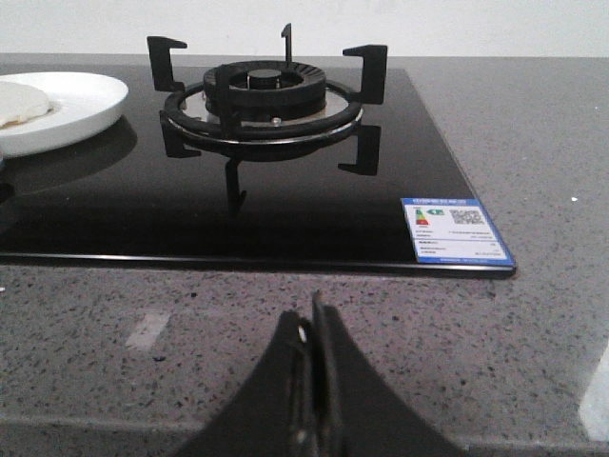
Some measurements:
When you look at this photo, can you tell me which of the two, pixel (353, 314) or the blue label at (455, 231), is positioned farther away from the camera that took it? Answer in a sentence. Ranking pixel (353, 314) and the blue label at (455, 231) by depth, the farther comes out as the blue label at (455, 231).
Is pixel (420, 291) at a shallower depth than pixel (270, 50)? yes
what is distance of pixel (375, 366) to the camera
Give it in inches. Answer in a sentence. The depth of pixel (375, 366) is 7.3 inches.
